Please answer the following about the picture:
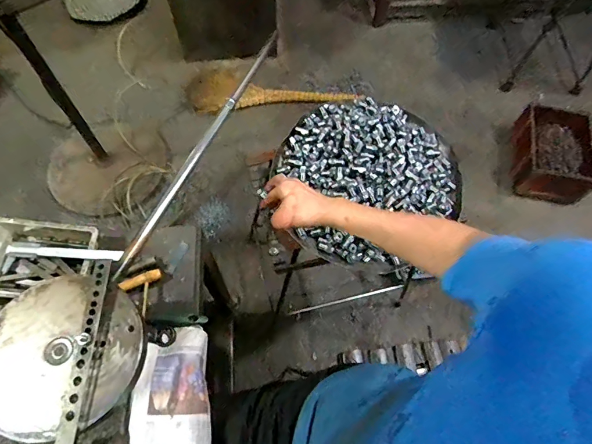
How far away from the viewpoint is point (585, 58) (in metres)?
1.755

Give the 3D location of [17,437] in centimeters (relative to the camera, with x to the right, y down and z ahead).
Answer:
(-30.5, 23.6, 43.1)

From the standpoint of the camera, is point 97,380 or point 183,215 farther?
point 183,215

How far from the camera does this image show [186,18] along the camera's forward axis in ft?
5.492

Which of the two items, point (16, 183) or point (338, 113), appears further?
point (16, 183)

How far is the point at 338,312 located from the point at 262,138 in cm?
84.3

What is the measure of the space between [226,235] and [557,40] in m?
1.780

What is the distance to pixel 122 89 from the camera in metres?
1.798

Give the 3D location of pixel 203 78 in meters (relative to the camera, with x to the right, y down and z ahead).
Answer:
(-0.429, -0.662, 1.816)

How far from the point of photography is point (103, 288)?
0.496 meters

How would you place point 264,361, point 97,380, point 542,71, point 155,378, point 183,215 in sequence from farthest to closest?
point 542,71 → point 183,215 → point 264,361 → point 155,378 → point 97,380

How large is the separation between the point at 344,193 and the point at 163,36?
5.394 feet

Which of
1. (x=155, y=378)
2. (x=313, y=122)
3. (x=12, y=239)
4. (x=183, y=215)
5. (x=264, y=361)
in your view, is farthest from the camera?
(x=183, y=215)

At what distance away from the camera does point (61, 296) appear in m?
0.503

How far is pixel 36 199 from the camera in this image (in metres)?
1.486

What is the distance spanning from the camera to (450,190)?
2.630 ft

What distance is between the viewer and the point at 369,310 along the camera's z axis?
1375mm

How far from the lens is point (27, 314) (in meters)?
0.491

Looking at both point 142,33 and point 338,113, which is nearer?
point 338,113

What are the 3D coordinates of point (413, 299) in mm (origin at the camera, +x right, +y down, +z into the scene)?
(403, 264, 1349)

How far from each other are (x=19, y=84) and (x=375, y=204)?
184.1 centimetres

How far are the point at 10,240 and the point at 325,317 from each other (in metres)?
0.954

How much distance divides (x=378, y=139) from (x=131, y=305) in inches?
22.31
